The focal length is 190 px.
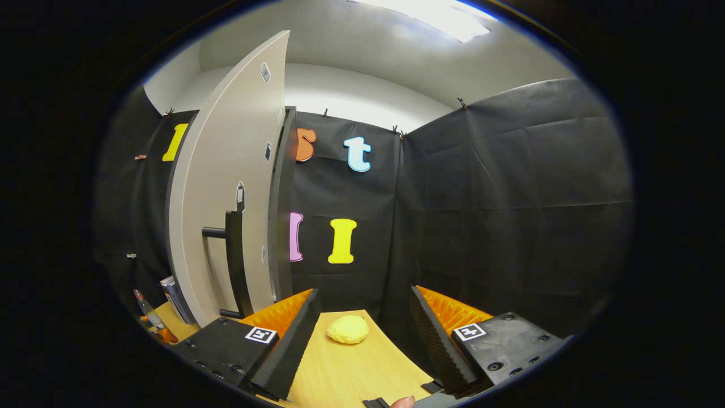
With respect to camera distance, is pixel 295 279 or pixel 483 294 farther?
pixel 295 279

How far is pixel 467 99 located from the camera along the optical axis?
4.403 feet

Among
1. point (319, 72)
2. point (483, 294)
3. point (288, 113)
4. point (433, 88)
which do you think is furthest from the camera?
point (433, 88)

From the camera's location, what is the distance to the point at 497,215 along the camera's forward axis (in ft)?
1.633

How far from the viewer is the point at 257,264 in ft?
0.860

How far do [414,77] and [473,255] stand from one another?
1.729 metres

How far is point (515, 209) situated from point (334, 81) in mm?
1546

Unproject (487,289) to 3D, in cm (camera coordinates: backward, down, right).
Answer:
(-46.8, 32.2, 43.6)

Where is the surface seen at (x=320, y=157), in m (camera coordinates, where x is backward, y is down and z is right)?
(-0.922, -0.309, -0.228)

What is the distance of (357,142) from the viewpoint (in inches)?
39.71

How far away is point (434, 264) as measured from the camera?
730 millimetres

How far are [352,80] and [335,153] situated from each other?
2.978 feet

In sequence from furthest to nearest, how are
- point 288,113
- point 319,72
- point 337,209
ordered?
point 319,72, point 337,209, point 288,113

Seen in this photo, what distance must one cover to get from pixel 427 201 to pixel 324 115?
81.4 centimetres

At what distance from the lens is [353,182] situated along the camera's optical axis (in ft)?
3.236

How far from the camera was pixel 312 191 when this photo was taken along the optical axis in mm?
900

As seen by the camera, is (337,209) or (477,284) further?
(337,209)

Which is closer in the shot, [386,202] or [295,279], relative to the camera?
[295,279]

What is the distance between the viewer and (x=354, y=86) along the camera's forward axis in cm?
117.5

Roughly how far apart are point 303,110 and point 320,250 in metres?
0.960

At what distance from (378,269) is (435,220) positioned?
0.476m

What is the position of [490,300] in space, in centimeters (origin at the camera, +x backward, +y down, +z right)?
(-44.0, 36.2, 44.3)

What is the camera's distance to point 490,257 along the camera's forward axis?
495mm
